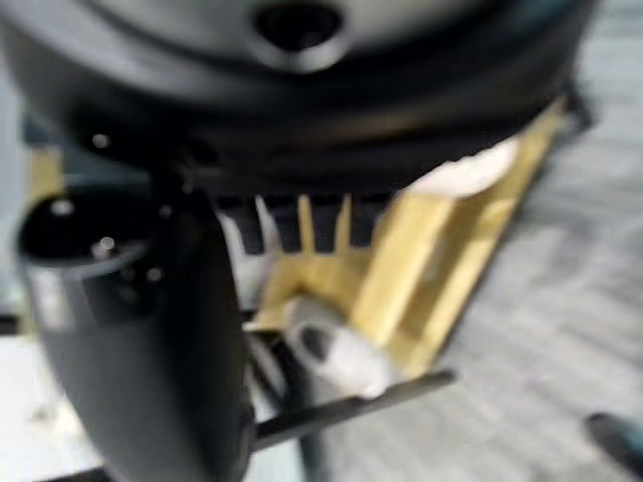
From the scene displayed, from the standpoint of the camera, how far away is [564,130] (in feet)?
1.790

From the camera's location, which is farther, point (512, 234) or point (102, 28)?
point (512, 234)

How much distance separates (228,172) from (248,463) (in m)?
0.105

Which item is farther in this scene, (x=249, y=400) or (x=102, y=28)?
(x=249, y=400)

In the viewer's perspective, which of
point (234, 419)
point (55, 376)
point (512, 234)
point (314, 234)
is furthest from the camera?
point (512, 234)

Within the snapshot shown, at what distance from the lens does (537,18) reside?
4.3 centimetres

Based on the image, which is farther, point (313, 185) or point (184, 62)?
point (313, 185)

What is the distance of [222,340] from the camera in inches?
2.94

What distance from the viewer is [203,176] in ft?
0.218

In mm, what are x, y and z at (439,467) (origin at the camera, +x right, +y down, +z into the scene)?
(284, 521, 728)

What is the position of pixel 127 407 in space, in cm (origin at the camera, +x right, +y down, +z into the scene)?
(-4.2, 3.4, 6.6)

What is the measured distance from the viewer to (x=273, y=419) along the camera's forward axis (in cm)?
39.4

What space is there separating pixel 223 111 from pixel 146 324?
0.133ft

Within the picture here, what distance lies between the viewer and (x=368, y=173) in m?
0.070

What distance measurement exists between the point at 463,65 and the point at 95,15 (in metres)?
0.051

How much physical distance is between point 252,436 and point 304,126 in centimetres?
11.0

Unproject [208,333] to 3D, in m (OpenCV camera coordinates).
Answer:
(-0.026, 0.019, 0.070)

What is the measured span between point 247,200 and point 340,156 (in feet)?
0.190

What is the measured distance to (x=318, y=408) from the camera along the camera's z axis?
43.3 cm

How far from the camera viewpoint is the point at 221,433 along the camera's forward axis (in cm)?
8.4

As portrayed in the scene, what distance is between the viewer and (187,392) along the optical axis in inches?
2.75

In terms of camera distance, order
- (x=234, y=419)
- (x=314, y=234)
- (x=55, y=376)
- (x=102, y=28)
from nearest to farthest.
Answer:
1. (x=102, y=28)
2. (x=55, y=376)
3. (x=234, y=419)
4. (x=314, y=234)

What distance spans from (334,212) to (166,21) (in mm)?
81
